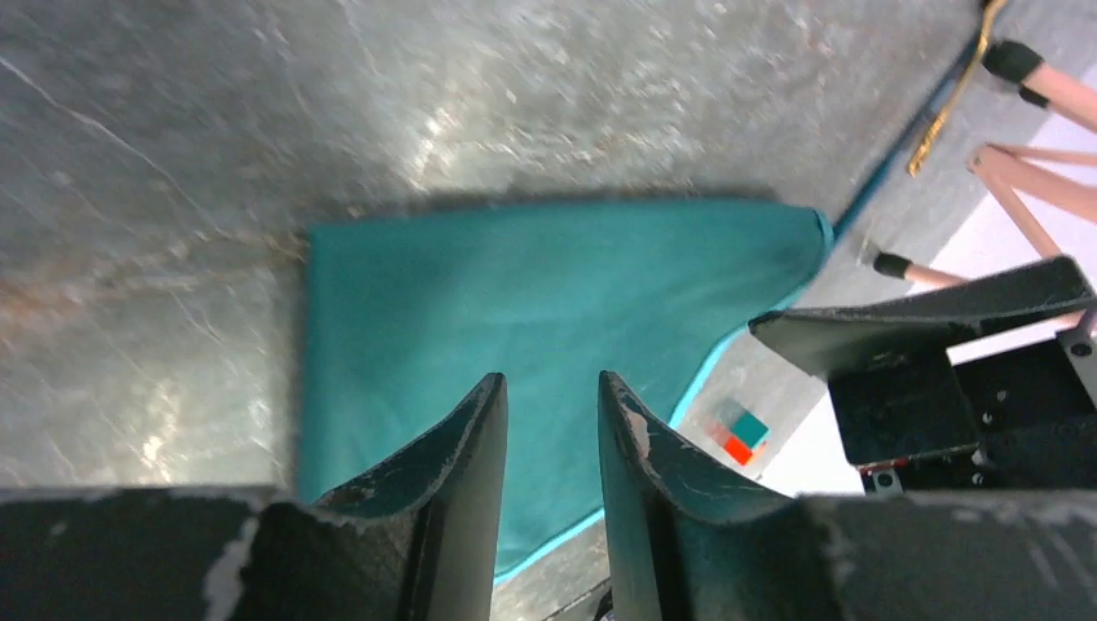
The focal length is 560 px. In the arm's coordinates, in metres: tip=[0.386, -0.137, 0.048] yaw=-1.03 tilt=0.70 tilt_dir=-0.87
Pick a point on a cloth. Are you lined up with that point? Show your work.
Cloth: pixel (554, 291)
Spot straight below the gripper: (481, 317)
Offset right in the image ~ 0.028 m
Offset up in the image ~ -0.006 m (as if seen from straight overhead; perspective puts the point's pixel above the landing spot)
Image right, in the arm's axes = (cos(yaw), sin(yaw)) = (cos(-1.03), sin(-1.03)) = (0.515, -0.857)
Image up, in the arm's axes = (-sin(yaw), cos(yaw)) = (0.857, 0.515)
Move = offset right * image right + offset up * image up = 0.028 * (0.515, -0.857) + (-0.006) * (0.857, 0.515) = (0.009, -0.027) m
Target = tip + move = (0.386, -0.137) + (0.009, -0.027) = (0.395, -0.164) m
Distance to move = sqrt(0.009**2 + (-0.027)**2) = 0.028 m
Lined up (within 0.02 m)? 0.028 >= 0.02, so no
